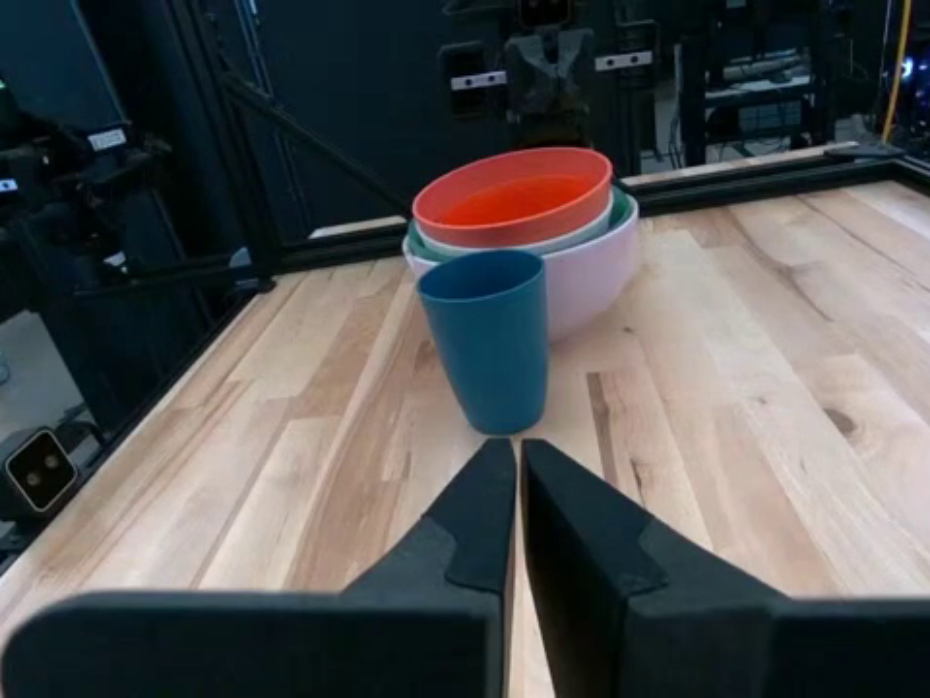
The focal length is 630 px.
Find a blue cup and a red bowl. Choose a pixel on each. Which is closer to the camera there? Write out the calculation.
Blue cup: at (483, 340), depth ≈ 35.9 cm
Red bowl: at (526, 194), depth ≈ 52.9 cm
Comparison: 35.9 < 52.9
Closer: blue cup
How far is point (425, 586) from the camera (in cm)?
5.8
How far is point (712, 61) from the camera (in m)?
2.506
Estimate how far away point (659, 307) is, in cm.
51.9
